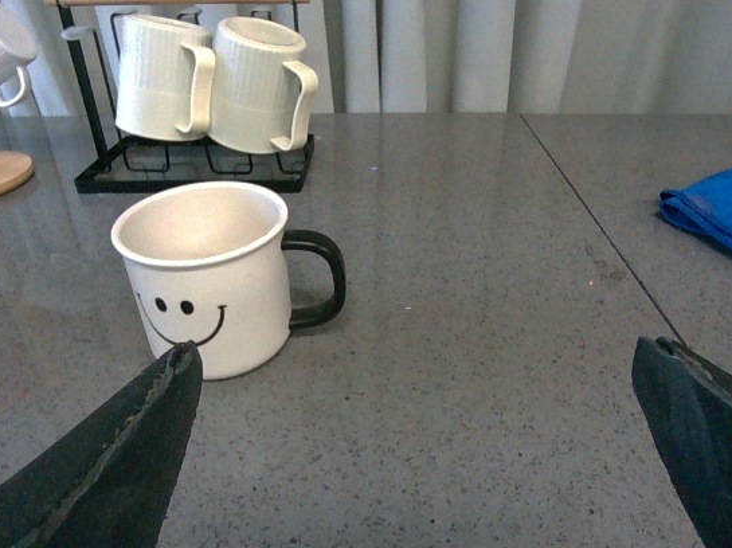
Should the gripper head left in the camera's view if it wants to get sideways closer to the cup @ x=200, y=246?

Yes

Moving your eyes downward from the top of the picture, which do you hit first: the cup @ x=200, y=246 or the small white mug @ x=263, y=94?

The small white mug

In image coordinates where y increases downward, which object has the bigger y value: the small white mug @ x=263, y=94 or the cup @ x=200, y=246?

The cup

